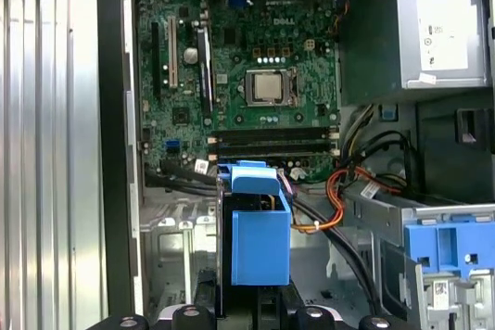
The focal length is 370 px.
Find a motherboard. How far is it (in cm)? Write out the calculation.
Location: (239, 82)
Endpoints: (140, 83), (336, 83)
Span in the image = 336 - 140 = 196 px
Real span ≈ 24.5 cm
Depth = focal length × real span / span in the image = 370 × 24.5 / 196 = 46.2 cm
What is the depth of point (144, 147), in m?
0.443
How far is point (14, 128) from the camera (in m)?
0.459
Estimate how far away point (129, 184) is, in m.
0.298
